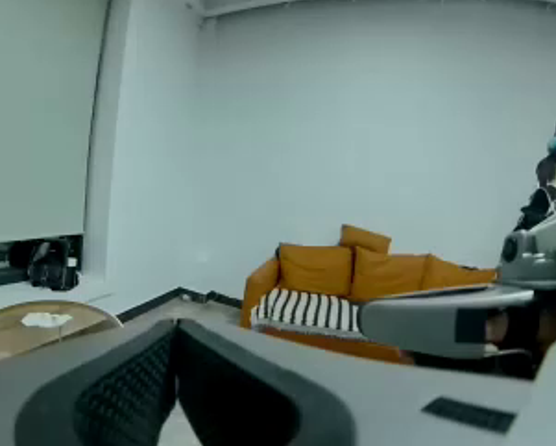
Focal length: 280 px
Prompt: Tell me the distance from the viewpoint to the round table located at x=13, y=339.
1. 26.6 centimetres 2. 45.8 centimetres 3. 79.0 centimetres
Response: 3.

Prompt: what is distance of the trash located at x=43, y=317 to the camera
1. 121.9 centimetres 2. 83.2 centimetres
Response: 2.

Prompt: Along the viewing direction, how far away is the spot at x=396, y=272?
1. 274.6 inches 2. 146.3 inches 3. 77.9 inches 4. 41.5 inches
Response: 3.

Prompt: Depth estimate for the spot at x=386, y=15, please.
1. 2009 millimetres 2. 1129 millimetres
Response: 1.

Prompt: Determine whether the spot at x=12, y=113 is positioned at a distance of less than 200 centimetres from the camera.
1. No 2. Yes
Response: 2.

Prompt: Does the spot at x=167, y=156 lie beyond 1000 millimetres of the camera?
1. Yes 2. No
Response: 1.

